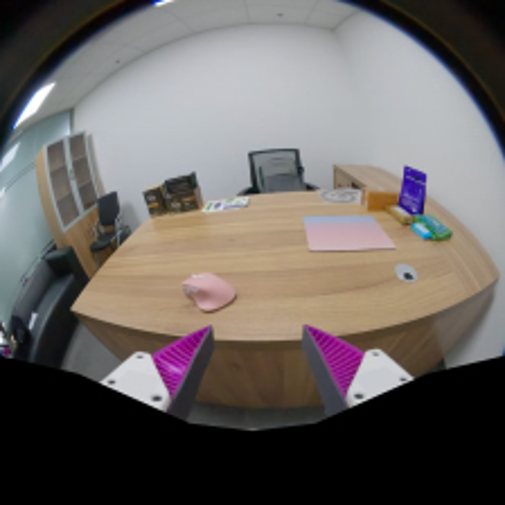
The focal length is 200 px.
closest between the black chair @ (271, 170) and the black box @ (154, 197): the black box
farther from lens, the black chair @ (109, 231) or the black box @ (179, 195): the black chair
